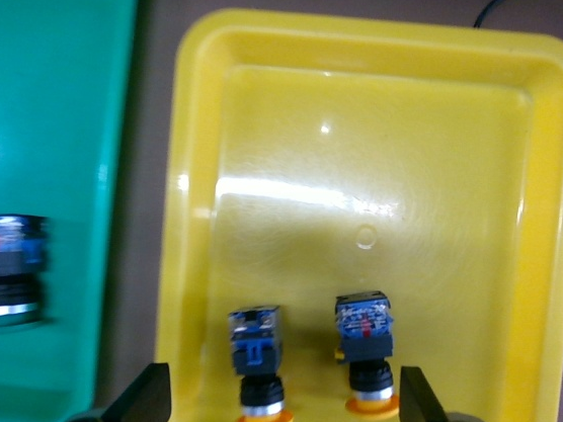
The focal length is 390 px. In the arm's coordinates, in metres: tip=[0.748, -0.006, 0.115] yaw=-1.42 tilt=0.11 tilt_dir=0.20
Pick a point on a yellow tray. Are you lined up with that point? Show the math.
Yellow tray: pixel (353, 155)
Spot straight below the gripper: (298, 316)
Offset right in the image ~ 0.040 m
Offset up in the image ~ 0.113 m
Image right, in the arm's axes = (cos(yaw), sin(yaw)) = (cos(-1.42), sin(-1.42)) = (0.150, -0.989)
Image up, in the arm's axes = (-sin(yaw), cos(yaw)) = (0.989, 0.150)
Move = offset right * image right + offset up * image up = 0.040 * (0.150, -0.989) + 0.113 * (0.989, 0.150) = (0.118, -0.023) m
Goal = tip + move = (0.748, -0.006) + (0.118, -0.023) = (0.866, -0.029) m
Distance to move = sqrt(0.118**2 + (-0.023)**2) = 0.120 m
Lined up (within 0.02 m)? 0.120 >= 0.02, so no
